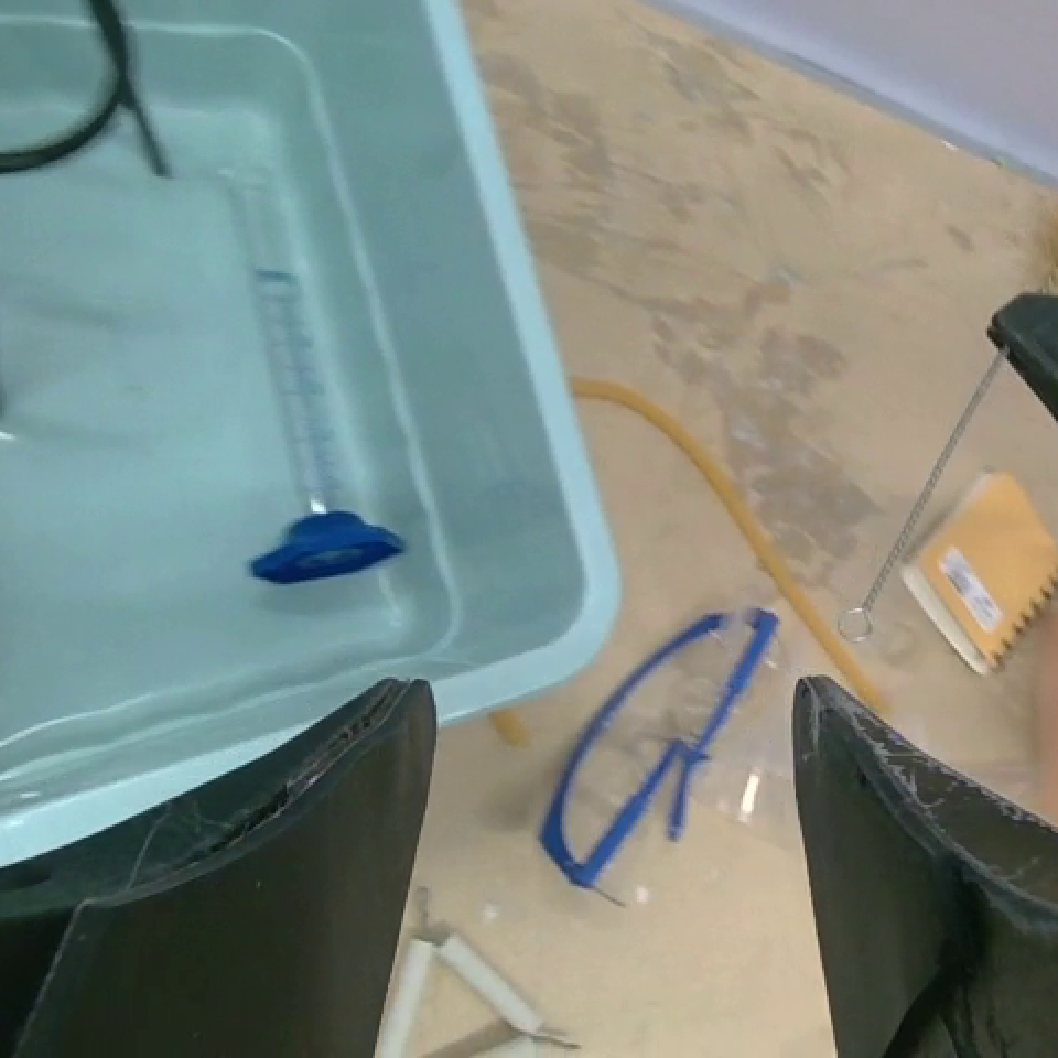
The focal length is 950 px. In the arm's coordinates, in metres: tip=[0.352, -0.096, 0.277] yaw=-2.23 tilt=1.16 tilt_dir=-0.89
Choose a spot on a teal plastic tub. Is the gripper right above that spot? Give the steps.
Teal plastic tub: pixel (12, 655)
Spot straight below the gripper: (314, 756)
Error right in the image ≈ -0.104 m
Error up in the image ≈ 0.030 m
Image right, in the arm's axes = (cos(yaw), sin(yaw)) = (cos(-2.23), sin(-2.23)) = (-0.612, -0.790)
Image up, in the arm's axes = (-sin(yaw), cos(yaw)) = (0.790, -0.612)
Move = error right × image right + error up × image up = -0.104 × (-0.612, -0.790) + 0.030 × (0.790, -0.612) = (0.087, 0.064) m
Goal = tip + move = (0.352, -0.096) + (0.087, 0.064) = (0.439, -0.032) m
Length of the move = √(0.087² + 0.064²) = 0.108 m
Lined up (within 0.02 m)? 0.108 ≥ 0.02, so no
